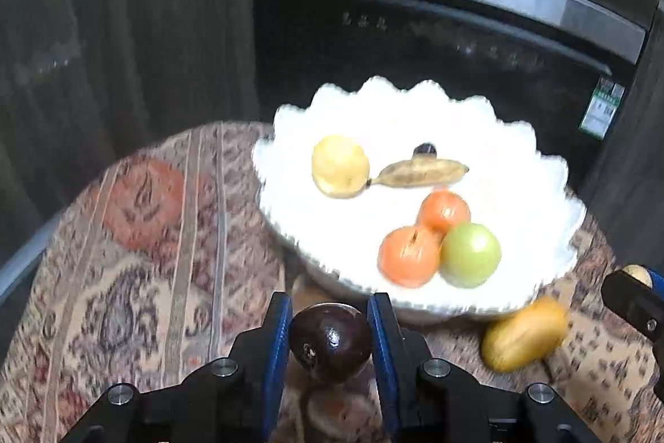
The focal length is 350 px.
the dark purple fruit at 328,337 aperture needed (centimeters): 2.8
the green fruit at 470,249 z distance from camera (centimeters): 23.7
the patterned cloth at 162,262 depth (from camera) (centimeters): 27.3
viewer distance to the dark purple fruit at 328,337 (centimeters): 10.9
